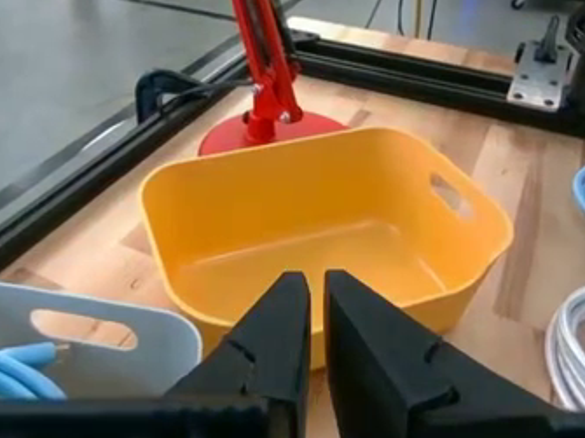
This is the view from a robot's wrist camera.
- Looking at the image, how far left or right of the fingertips is the yellow bin at (400, 189)?
- Right: 9.2 cm
- what's the forward distance to the yellow bin at (400, 189) from the fingertips along the approach axis
- 31.1 cm
